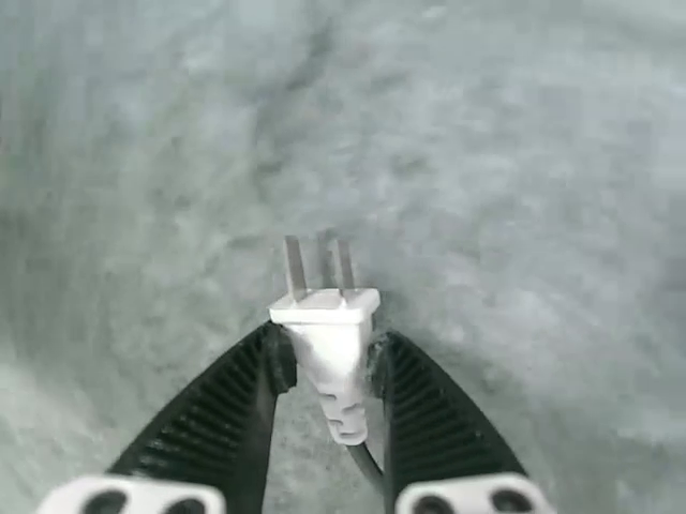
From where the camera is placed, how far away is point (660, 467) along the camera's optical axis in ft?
0.396

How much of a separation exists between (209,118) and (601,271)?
0.097 metres

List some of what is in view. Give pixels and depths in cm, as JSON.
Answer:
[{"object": "white two-prong plug", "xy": [324, 322], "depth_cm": 11.5}]

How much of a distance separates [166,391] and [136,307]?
3.2 centimetres

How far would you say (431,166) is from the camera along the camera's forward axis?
107 millimetres

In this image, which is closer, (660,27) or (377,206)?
(660,27)

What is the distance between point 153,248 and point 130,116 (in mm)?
37

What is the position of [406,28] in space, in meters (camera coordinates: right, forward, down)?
(0.011, 0.097, -0.046)

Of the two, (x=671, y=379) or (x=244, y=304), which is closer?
(x=671, y=379)

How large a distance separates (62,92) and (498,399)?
0.140 meters

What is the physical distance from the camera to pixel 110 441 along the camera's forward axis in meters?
0.185

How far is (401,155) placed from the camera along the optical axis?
4.25 inches

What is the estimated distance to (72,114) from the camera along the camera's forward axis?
129 millimetres

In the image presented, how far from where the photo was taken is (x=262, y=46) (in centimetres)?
10.7

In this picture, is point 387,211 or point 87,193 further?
point 87,193

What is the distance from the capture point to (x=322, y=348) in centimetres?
11.9

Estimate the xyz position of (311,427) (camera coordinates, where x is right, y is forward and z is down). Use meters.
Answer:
(-0.013, 0.152, 0.053)

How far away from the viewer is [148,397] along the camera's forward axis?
167 mm
